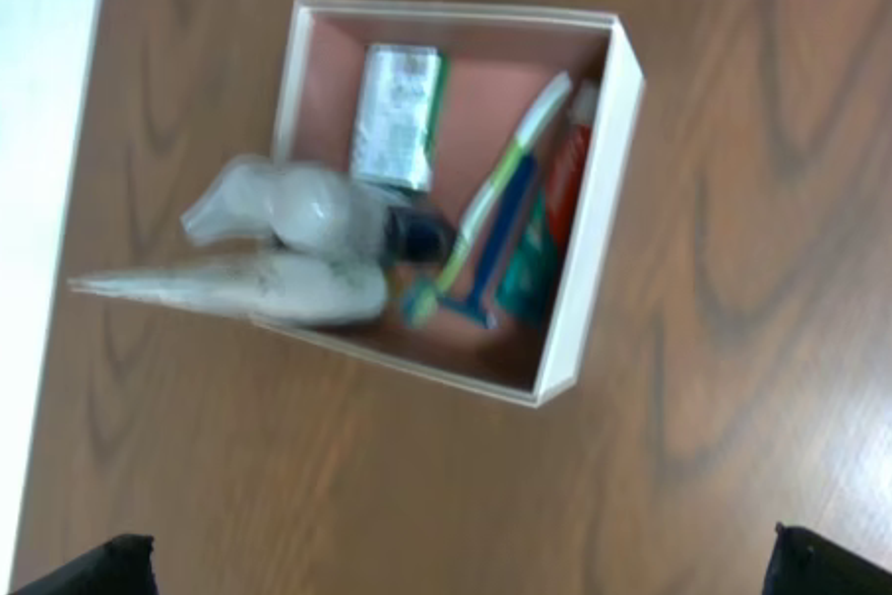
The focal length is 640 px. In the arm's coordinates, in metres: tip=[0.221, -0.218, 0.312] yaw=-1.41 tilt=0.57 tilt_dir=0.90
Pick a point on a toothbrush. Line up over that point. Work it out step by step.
Toothbrush: pixel (424, 296)
Spot straight below the gripper: (656, 375)
Offset right in the image ~ -0.154 m
Offset up in the image ~ 0.048 m
Image right, in the arm's axes = (cos(yaw), sin(yaw)) = (cos(-1.41), sin(-1.41)) = (0.160, -0.987)
Image up, in the arm's axes = (-sin(yaw), cos(yaw)) = (0.987, 0.160)
Move = offset right * image right + offset up * image up = -0.154 * (0.160, -0.987) + 0.048 * (0.987, 0.160) = (0.023, 0.160) m
Goal = tip + move = (0.221, -0.218) + (0.023, 0.160) = (0.244, -0.058) m
Distance to move = sqrt(0.023**2 + 0.160**2) = 0.162 m
Lined up before the move (within 0.02 m)? 0.162 >= 0.02, so no
